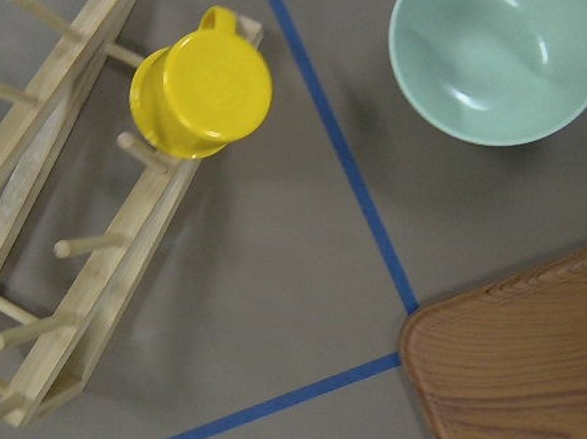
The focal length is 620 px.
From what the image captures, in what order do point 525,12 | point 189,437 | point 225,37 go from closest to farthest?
point 225,37 < point 525,12 < point 189,437

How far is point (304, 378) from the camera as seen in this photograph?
452 mm

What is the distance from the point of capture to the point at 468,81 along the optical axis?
43.8cm

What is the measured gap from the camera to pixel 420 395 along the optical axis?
1.423ft

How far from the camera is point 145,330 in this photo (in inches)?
18.29

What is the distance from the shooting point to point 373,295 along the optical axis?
44.8 centimetres

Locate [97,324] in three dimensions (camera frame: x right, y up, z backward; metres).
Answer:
(-0.144, -0.077, -0.453)

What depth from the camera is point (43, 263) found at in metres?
0.474

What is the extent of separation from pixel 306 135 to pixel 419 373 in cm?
18.7

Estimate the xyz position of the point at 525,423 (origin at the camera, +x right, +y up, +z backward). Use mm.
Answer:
(158, -140, -425)

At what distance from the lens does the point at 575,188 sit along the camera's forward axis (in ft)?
1.423

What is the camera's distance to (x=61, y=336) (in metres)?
0.382

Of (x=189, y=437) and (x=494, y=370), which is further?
(x=189, y=437)

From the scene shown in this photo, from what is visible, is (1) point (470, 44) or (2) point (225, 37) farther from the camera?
(1) point (470, 44)

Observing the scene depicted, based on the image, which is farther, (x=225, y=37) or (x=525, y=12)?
(x=525, y=12)

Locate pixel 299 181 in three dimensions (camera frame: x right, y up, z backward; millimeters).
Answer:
(4, 28, -454)

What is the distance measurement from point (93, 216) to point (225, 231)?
103 mm

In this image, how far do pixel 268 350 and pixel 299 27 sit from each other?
240 millimetres

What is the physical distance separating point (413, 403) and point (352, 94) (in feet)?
0.745

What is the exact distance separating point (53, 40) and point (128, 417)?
295 mm

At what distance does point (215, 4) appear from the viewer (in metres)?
0.462

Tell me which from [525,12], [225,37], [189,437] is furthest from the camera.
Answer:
[189,437]

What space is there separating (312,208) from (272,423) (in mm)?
161
